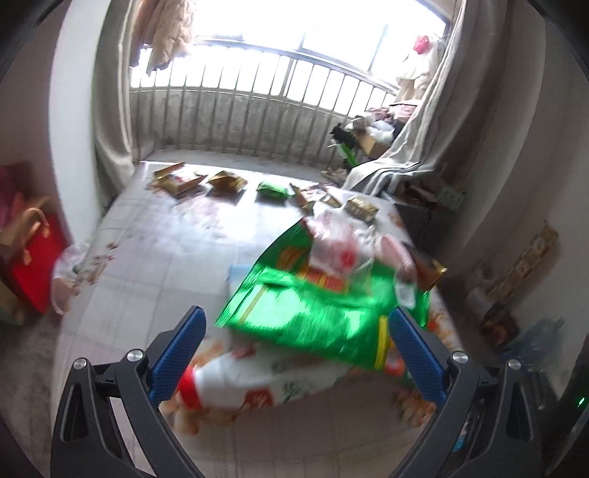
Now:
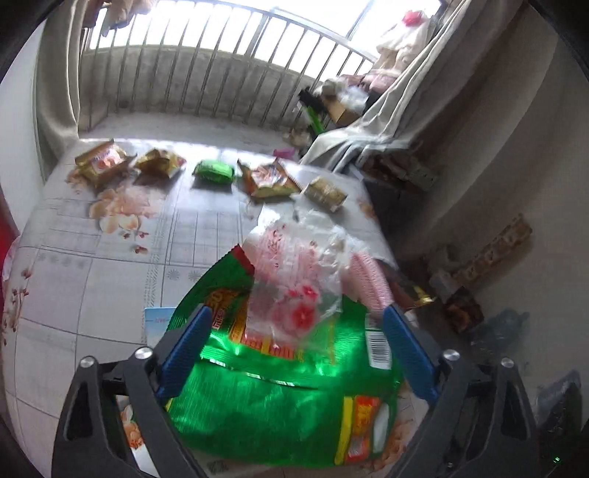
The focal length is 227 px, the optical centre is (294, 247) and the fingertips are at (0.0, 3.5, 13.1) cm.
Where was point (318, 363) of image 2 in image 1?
[359, 296]
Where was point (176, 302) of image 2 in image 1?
[256, 257]
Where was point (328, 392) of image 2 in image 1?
[368, 312]
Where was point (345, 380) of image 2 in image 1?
[380, 306]
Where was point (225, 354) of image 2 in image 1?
[294, 282]
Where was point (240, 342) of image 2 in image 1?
[304, 278]
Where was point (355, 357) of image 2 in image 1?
[387, 296]
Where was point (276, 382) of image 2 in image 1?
[330, 301]
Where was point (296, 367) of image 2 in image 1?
[344, 296]
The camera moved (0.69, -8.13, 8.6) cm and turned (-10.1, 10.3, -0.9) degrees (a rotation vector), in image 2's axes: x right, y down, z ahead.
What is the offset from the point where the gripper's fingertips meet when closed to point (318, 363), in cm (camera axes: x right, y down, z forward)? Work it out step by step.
In image 1: (359, 296)
Lens distortion: too large to triangulate
Estimated depth ≈ 16.2 cm
Right of the camera ≈ 1.9 cm
Down from the camera ≈ 9.1 cm
Offset = (right, down, depth) − fingertips = (1.9, 9.1, 16.2) − (0.0, 3.5, 13.1) = (1.9, 5.6, 3.1) cm
Between the fingers? no
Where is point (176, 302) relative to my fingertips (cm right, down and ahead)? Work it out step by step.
In image 1: (256, 257)
Lens distortion: too large to triangulate
Estimated depth ≈ 21.3 cm
Right of the camera ≈ -12.5 cm
Down from the camera ≈ 5.9 cm
Offset = (right, down, depth) − fingertips = (-12.5, 5.9, 21.3) − (0.0, 3.5, 13.1) = (-12.5, 2.4, 8.2) cm
Between the fingers? no
